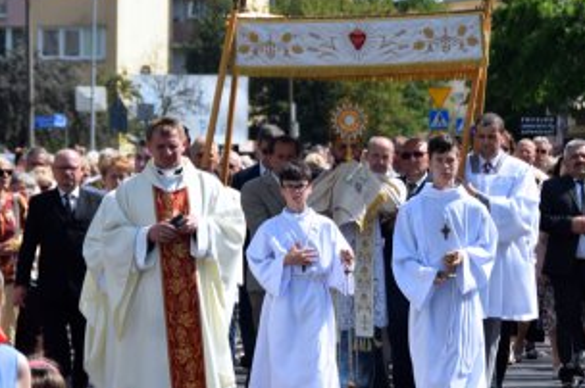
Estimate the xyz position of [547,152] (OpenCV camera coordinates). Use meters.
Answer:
(2.65, -0.43, 24.52)

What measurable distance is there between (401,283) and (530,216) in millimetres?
3152

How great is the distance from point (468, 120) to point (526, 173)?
1.96 ft

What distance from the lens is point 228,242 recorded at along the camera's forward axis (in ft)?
46.4

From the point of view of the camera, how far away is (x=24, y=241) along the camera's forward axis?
17.3 meters

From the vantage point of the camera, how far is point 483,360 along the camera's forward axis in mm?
14719

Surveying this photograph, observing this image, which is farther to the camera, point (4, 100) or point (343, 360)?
point (4, 100)

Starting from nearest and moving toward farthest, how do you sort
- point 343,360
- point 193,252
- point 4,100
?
point 193,252
point 343,360
point 4,100

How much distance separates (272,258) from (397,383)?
2.21m

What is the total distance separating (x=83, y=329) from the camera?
18003 mm

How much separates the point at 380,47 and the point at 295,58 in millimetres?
683

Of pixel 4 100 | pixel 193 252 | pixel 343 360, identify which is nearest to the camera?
pixel 193 252

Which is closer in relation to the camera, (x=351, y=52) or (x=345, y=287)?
(x=345, y=287)

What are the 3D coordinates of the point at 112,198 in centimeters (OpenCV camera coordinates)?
(-107, 3, 1421)

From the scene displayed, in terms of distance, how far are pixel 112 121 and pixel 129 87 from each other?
104 feet

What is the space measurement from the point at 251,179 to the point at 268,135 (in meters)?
0.99

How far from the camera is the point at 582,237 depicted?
19.4m

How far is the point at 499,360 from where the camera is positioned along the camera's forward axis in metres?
17.5

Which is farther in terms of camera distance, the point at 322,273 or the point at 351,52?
the point at 351,52

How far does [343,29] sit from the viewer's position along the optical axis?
1892 centimetres

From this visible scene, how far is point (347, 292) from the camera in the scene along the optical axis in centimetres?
1541

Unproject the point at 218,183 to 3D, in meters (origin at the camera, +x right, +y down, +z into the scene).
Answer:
(-0.44, -0.06, 14.14)

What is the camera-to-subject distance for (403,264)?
583 inches
